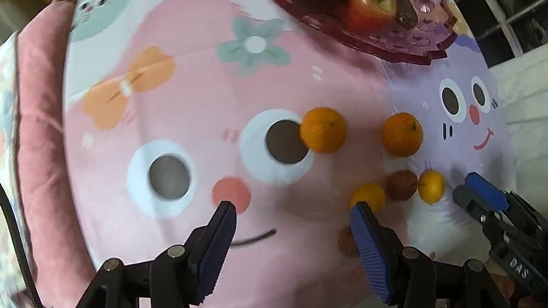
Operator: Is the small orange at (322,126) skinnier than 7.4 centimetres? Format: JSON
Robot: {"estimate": true}
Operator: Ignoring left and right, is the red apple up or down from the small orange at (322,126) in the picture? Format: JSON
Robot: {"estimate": "up"}
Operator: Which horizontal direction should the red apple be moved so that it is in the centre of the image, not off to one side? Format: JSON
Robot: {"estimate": "left"}
